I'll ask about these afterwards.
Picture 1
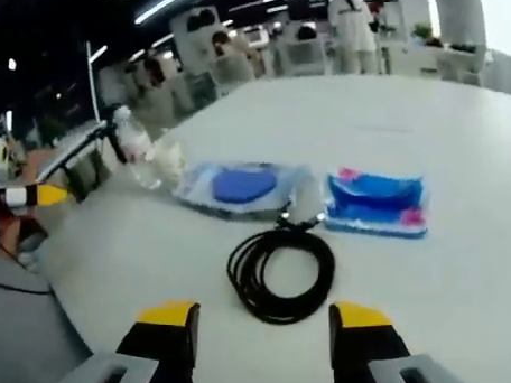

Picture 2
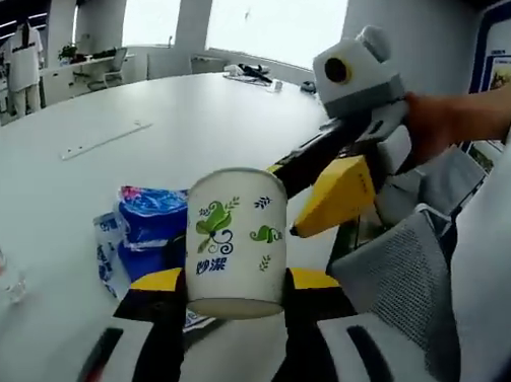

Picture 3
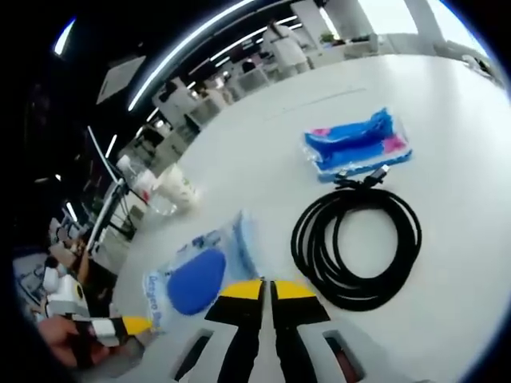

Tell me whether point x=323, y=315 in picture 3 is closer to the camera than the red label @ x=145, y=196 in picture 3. Yes.
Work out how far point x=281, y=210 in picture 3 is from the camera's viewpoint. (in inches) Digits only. 7.7
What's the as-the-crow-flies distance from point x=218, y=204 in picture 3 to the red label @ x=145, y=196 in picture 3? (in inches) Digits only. 7.3
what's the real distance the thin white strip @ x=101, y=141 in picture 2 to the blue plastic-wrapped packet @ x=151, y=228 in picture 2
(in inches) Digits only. 14.2
